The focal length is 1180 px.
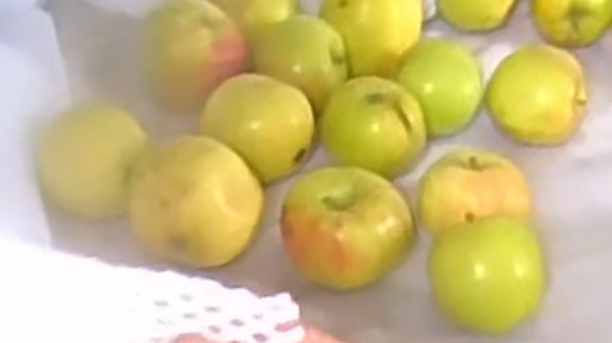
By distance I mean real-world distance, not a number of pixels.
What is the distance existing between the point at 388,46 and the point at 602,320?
0.746 ft

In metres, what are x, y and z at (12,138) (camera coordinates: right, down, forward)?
(-0.157, -0.018, 0.626)

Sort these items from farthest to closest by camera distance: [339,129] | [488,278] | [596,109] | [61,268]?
[596,109], [339,129], [488,278], [61,268]

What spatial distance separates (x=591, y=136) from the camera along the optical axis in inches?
30.23

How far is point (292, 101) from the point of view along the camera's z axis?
67.0cm

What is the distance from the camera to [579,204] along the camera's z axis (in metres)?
0.72

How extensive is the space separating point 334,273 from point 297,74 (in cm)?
16.1

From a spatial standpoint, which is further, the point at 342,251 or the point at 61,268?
the point at 342,251

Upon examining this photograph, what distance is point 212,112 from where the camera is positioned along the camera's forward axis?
668 millimetres

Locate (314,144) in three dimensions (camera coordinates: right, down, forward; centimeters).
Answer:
(0.5, -1.6, 69.5)

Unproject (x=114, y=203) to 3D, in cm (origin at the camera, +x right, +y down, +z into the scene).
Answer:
(-9.9, 1.6, 60.8)

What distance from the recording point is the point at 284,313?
355 mm

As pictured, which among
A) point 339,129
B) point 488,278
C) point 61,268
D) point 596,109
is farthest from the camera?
point 596,109

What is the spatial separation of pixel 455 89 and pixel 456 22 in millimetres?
141

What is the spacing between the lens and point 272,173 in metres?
0.67

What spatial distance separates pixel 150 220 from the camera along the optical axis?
0.59 metres

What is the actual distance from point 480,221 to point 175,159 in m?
0.16

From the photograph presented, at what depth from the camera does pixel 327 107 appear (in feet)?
2.29

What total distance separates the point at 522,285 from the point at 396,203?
77mm

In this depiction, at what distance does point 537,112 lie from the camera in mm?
729

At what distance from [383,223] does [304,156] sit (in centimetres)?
9.7

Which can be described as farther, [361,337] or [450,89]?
[450,89]

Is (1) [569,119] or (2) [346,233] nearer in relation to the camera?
(2) [346,233]
